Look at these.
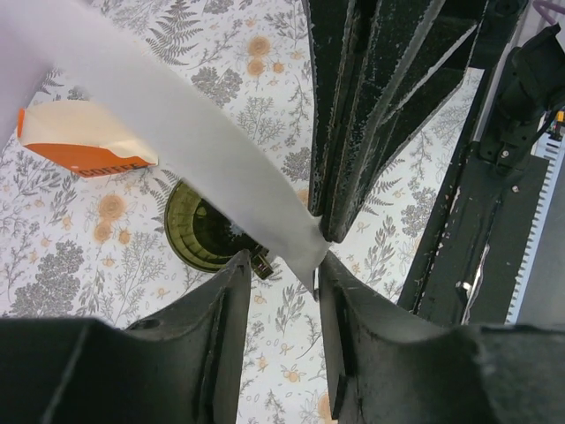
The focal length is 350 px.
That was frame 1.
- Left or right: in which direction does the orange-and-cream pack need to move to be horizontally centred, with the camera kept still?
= right
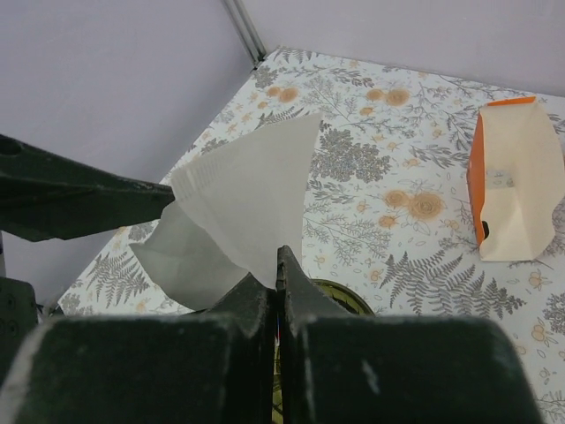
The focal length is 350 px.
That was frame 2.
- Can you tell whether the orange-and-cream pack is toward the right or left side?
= right
